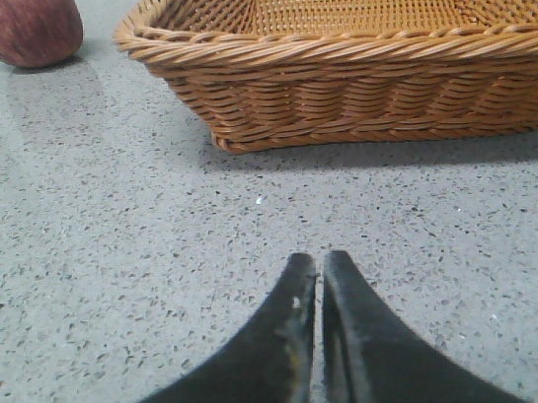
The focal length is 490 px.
Question: Given the wrist camera frame, should the end effector be moved up or down to point directly at the reddish apple at 40,19?
Answer: Up.

Question: How far ahead, along the approach direction, is the reddish apple at 40,19 from the gripper fingers?
Answer: 24.7 centimetres.

Question: Would a move to the left bring the gripper in line with the reddish apple at 40,19?
Answer: Yep.

